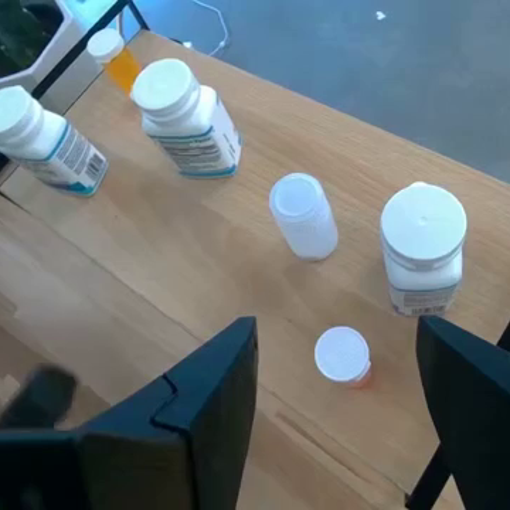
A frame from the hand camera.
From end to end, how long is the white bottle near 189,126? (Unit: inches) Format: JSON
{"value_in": 3.5}

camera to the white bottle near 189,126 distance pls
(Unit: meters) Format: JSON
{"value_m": 0.290}

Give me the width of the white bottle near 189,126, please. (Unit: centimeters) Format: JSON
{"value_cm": 4.9}

